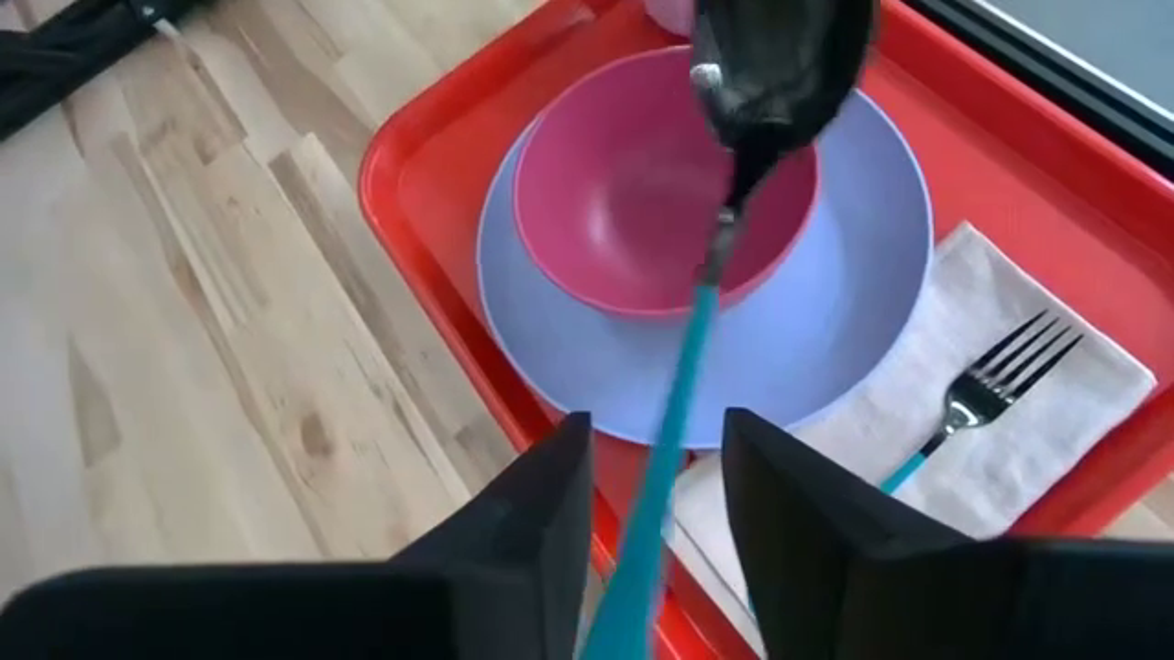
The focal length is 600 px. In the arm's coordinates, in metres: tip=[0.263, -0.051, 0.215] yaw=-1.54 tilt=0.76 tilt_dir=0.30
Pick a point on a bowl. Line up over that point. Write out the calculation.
Bowl: at (624, 202)
Where the gripper would land: (724, 518)
Gap right in the picture ≈ -0.043 m
Gap up in the picture ≈ 0.180 m
Picture right, in the arm's axes = (cos(yaw), sin(yaw)) = (cos(-1.54), sin(-1.54)) = (0.031, -1.000)
Picture up, in the arm's axes = (-sin(yaw), cos(yaw)) = (1.000, 0.031)
Move = gap right × picture right + gap up × picture up = -0.043 × (0.031, -1.000) + 0.180 × (1.000, 0.031) = (0.179, 0.049) m
Goal = tip + move = (0.263, -0.051) + (0.179, 0.049) = (0.442, -0.002) m
Length of the move = √(0.179² + 0.049²) = 0.186 m
Lined up already (within 0.02 m)? 0.186 ≥ 0.02, so no
